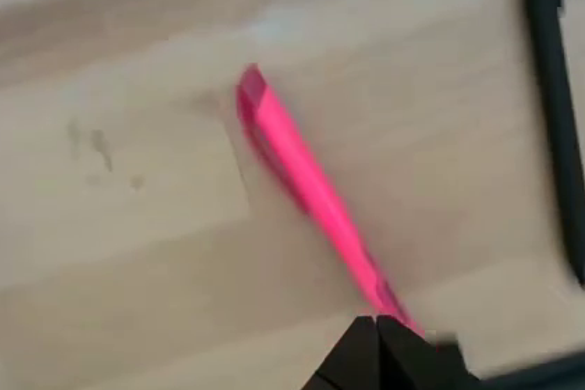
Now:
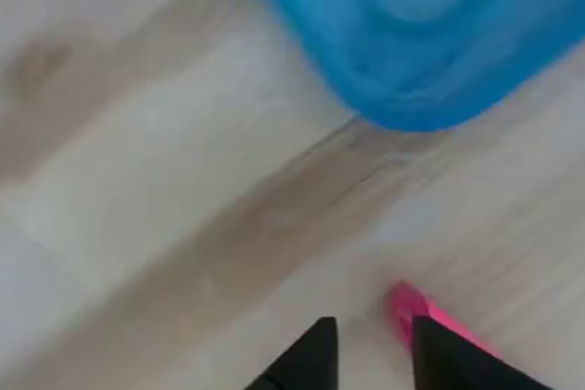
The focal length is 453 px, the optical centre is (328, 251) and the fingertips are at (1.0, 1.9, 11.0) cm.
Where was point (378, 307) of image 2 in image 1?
[234, 90]
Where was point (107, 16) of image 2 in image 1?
out of view
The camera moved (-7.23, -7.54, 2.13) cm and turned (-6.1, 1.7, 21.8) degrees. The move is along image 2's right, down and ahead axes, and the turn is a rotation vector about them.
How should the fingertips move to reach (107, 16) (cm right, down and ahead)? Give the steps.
In image 1: out of view, so can't triangulate
Estimated depth ~ 11.2 cm
Right of the camera = (x - centre x) * depth / focal length = (107 - 328) * 11.2 / 453 = -5.5 cm
Down from the camera = (y - centre y) * depth / focal length = (16 - 251) * 11.2 / 453 = -5.8 cm
Offset = (right, down, depth) - fingertips = (-5.5, -5.8, 11.2) - (1.0, 1.9, 11.0) = (-6.5, -7.7, 0.2) cm
Between the fingers? no
